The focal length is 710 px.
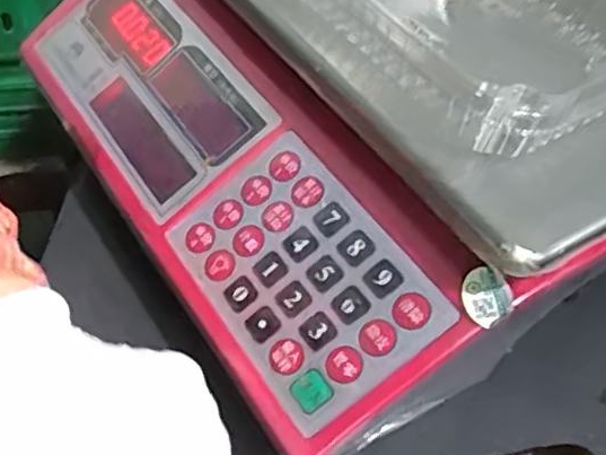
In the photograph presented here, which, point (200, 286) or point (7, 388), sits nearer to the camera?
point (7, 388)

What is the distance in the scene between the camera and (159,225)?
33.6cm

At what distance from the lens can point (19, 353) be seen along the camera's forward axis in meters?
0.233

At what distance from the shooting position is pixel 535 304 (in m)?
0.282

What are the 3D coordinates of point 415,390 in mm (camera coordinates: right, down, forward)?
(43, 63, 278)

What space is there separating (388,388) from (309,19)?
0.167 meters

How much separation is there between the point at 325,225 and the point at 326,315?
0.040 metres

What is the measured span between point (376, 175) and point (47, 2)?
0.354 m

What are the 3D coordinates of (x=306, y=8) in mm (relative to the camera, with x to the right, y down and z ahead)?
(1, -99, 329)

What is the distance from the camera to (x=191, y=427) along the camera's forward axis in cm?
24.9

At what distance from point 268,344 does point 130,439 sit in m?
0.078

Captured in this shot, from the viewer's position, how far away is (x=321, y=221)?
0.311 m

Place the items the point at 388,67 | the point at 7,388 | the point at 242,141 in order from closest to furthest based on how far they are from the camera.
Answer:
the point at 7,388, the point at 388,67, the point at 242,141

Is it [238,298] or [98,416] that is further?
[238,298]

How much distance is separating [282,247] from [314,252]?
15 mm

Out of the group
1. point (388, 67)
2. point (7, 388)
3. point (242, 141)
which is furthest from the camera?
point (242, 141)

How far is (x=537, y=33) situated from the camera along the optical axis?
1.121 feet

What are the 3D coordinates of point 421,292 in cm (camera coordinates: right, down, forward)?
(4.6, 2.6, 28.4)

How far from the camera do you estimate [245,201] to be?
0.328 meters

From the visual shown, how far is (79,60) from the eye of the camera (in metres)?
0.393

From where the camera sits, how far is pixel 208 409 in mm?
257

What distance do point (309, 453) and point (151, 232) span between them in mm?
129

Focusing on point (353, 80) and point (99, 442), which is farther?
point (353, 80)
